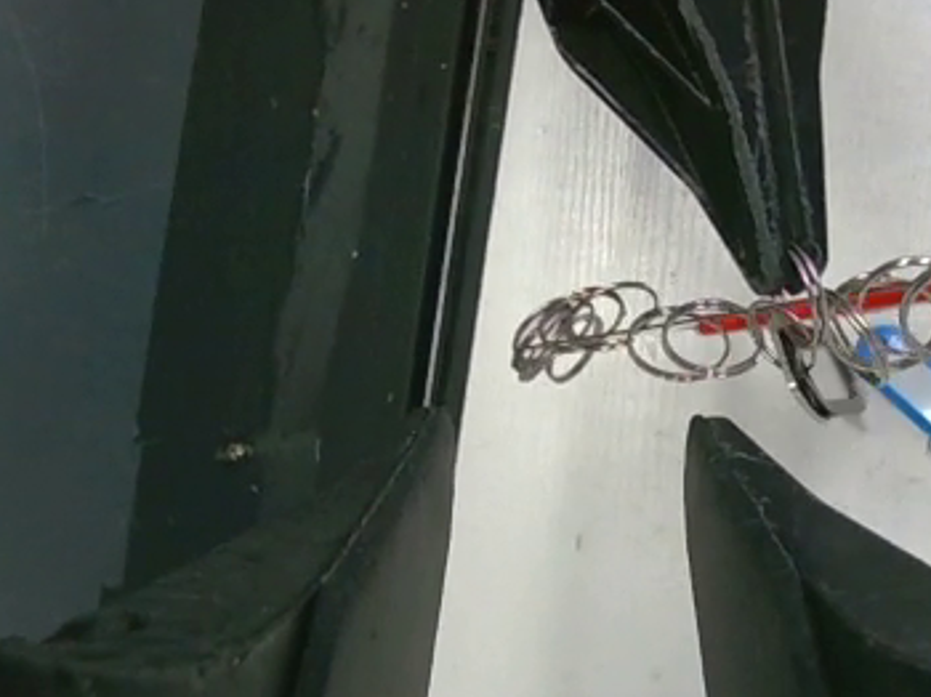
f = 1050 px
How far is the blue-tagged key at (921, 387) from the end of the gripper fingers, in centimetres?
25.9 centimetres
